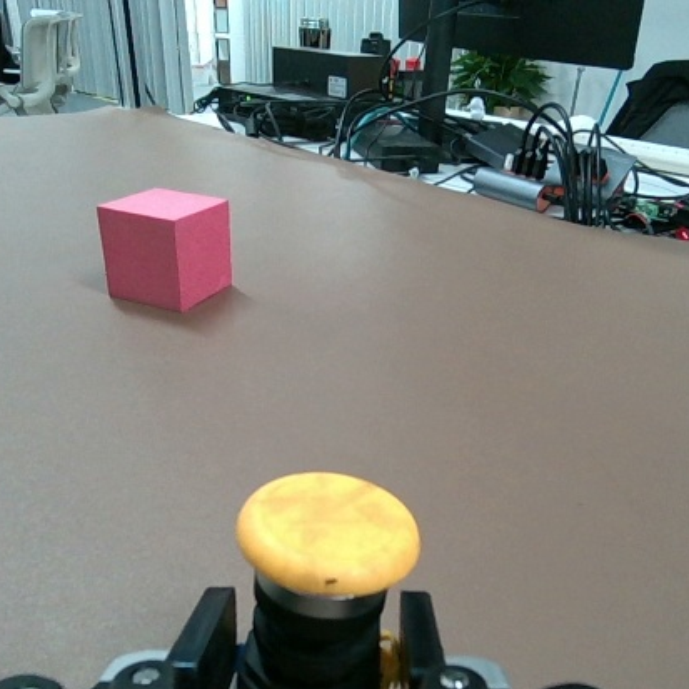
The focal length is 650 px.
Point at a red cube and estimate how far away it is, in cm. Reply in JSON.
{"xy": [165, 247], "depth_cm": 39.0}
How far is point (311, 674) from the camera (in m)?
0.13
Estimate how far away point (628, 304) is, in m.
0.46
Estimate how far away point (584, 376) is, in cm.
36.7
